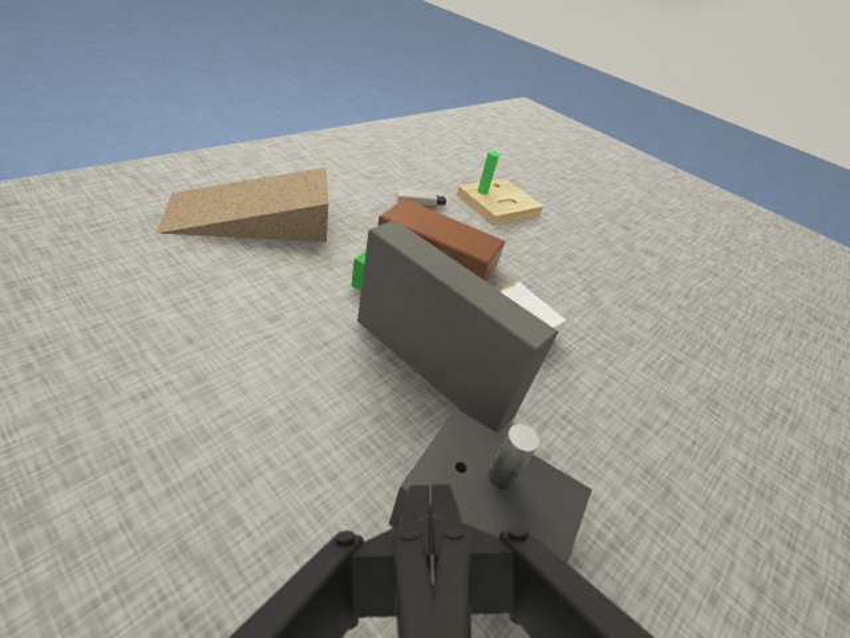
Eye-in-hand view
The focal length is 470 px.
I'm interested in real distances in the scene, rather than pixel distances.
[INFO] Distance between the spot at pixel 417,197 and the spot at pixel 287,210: 0.15 m
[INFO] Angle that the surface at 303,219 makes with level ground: 90 deg
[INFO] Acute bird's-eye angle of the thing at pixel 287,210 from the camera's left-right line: 11 deg
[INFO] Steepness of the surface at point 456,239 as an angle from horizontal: 1 deg
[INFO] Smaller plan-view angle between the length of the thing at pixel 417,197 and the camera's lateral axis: 9 deg
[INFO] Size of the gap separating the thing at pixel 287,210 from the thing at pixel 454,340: 0.09 m
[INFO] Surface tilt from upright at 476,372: 0 deg
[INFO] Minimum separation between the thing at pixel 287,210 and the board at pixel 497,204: 0.15 m
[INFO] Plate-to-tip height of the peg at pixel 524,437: 0.03 m
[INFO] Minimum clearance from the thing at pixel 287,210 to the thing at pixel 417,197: 0.07 m
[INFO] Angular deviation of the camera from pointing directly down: 49 deg
